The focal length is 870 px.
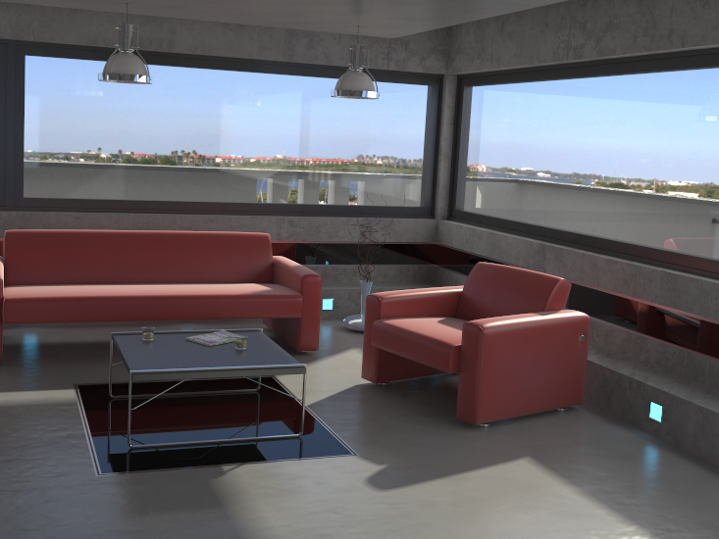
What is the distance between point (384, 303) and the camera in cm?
613

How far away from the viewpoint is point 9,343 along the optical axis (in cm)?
679

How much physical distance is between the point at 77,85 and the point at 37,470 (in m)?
4.35

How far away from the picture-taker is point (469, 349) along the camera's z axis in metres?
5.42

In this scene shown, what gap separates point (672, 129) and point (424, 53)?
10.4 feet

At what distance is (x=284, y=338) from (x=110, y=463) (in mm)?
2882

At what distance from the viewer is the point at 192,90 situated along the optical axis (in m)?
8.07

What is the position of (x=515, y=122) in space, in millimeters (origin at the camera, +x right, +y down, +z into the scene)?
(1435, -1363, 8073)

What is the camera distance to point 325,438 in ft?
16.8

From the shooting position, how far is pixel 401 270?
9.04 metres

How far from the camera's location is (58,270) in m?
6.87

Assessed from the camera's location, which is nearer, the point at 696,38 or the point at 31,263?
the point at 696,38

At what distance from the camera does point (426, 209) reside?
9132mm

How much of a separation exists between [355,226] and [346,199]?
1.01 feet

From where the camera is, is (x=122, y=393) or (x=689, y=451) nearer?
(x=689, y=451)

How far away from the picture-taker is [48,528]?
375 centimetres

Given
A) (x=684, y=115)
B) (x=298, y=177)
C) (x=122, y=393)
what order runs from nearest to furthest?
(x=122, y=393), (x=684, y=115), (x=298, y=177)

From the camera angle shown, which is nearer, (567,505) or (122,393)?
(567,505)

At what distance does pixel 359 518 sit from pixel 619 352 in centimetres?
312

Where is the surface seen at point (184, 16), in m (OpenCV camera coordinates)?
(-1.36, -1.98, 6.67)

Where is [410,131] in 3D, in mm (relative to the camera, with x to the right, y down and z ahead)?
(526, -1426, 8989)

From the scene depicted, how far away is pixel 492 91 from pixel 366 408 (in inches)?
156

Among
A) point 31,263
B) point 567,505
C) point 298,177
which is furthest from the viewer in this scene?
point 298,177
